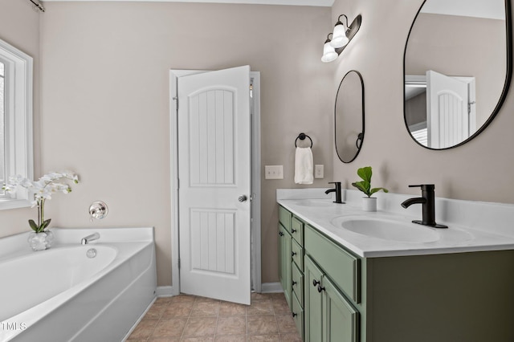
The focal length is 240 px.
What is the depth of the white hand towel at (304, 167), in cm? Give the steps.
Opposite edges: (304, 147), (303, 184)
Physical size ≈ 32.6 cm
Apparent size = √((304 - 303)² + (184 - 147)²) = 37 px
Distance from the camera = focal length · physical size / apparent size = 240 · 32.6 / 37 = 211.5 cm
